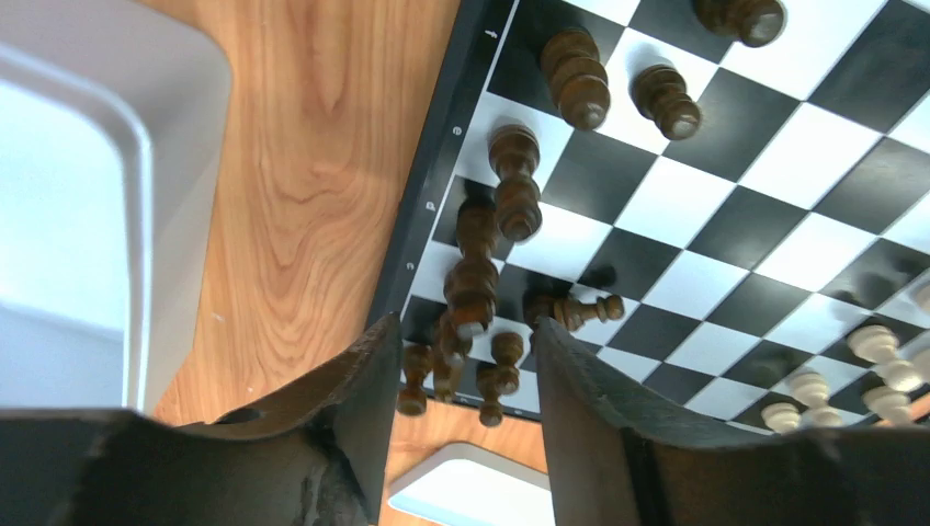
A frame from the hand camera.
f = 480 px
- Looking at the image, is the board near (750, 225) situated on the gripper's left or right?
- right
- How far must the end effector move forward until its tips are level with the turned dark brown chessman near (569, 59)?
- 4.4 centimetres
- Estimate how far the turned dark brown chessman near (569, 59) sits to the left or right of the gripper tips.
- 2.7 centimetres right
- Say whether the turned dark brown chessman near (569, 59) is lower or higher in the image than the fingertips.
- higher
